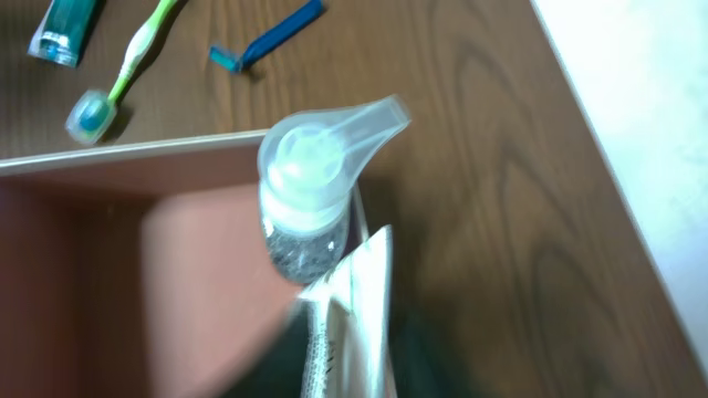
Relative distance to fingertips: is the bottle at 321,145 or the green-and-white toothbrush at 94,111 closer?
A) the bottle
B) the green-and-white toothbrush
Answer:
A)
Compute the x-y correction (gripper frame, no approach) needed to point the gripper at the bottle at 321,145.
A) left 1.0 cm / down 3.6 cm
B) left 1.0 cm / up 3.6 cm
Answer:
B)
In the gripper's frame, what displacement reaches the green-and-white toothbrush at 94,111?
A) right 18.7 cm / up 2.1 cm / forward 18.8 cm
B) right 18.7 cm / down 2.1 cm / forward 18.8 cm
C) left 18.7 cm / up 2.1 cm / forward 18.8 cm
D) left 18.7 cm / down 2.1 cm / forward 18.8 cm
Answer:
C)
